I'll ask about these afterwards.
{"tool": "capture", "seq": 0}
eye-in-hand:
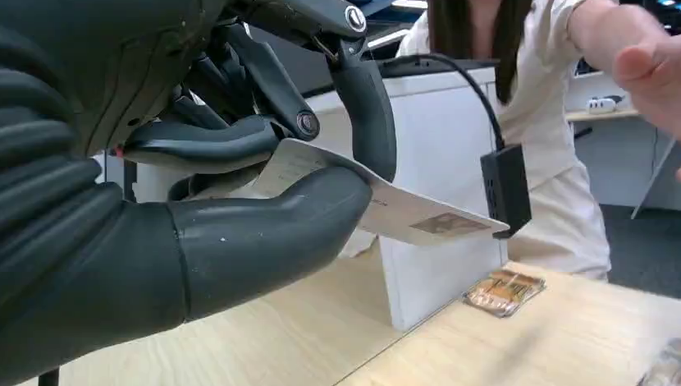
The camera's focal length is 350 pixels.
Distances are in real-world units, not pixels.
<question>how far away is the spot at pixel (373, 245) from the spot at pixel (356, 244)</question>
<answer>~3.0 cm.</answer>
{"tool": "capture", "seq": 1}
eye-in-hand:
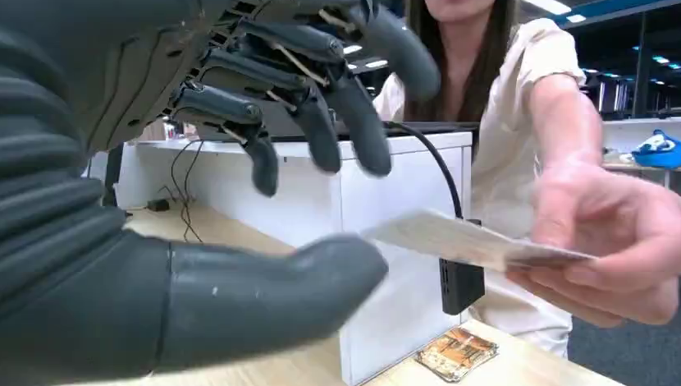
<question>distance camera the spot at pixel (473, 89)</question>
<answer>~58.7 cm.</answer>
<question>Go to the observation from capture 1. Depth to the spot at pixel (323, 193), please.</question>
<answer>~69.3 cm.</answer>
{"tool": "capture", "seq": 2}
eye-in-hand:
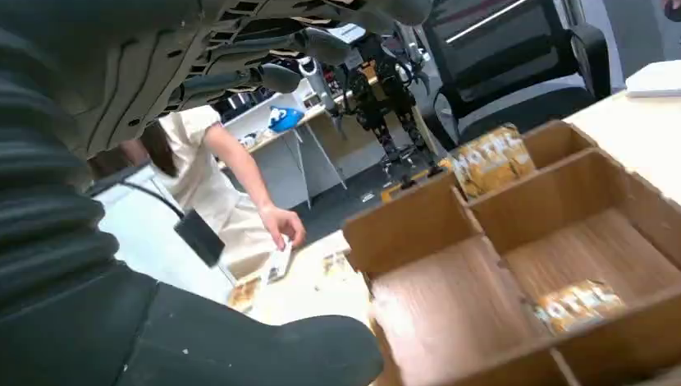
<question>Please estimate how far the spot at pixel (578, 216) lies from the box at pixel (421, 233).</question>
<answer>~11.1 cm.</answer>
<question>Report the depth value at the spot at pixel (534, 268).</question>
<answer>~23.5 cm.</answer>
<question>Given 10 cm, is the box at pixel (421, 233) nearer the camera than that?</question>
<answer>No.</answer>
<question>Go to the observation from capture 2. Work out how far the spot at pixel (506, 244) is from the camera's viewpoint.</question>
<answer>~25.2 cm.</answer>
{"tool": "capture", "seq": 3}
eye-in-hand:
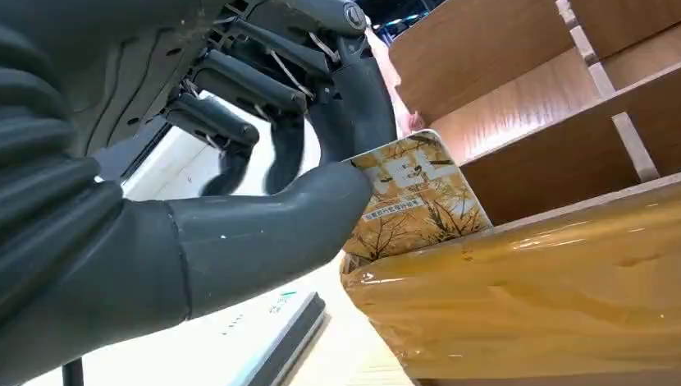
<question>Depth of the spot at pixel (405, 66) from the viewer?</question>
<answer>~23.9 cm.</answer>
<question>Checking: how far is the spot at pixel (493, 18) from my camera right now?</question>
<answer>~20.5 cm.</answer>
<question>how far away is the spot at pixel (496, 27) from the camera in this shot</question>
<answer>~20.8 cm.</answer>
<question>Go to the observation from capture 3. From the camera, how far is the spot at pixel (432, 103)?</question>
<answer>~24.8 cm.</answer>
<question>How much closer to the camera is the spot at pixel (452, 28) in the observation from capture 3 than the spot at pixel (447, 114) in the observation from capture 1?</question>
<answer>39.6 cm.</answer>
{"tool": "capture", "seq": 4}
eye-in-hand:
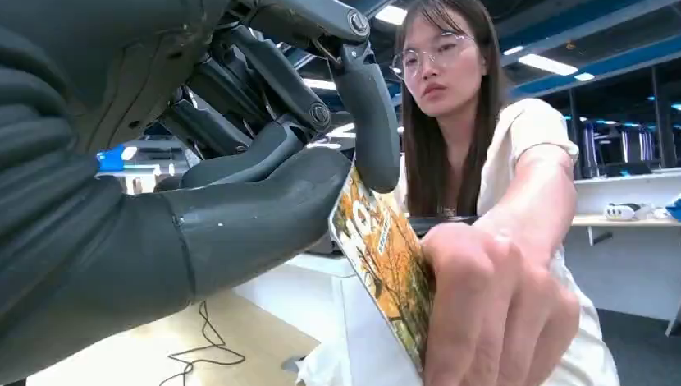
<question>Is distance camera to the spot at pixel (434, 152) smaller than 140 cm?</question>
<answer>Yes.</answer>
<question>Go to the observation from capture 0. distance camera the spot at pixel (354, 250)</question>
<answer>~60.5 cm.</answer>
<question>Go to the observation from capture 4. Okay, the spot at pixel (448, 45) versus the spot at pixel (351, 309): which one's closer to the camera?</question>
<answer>The spot at pixel (351, 309).</answer>
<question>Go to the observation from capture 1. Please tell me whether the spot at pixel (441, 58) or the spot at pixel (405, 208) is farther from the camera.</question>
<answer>The spot at pixel (441, 58).</answer>
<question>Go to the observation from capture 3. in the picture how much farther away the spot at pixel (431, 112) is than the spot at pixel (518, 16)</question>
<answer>~5.2 cm.</answer>
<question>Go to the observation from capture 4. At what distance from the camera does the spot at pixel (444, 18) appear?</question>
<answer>~57.1 cm.</answer>
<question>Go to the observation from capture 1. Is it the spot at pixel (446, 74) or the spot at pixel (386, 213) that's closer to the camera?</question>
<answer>The spot at pixel (386, 213).</answer>
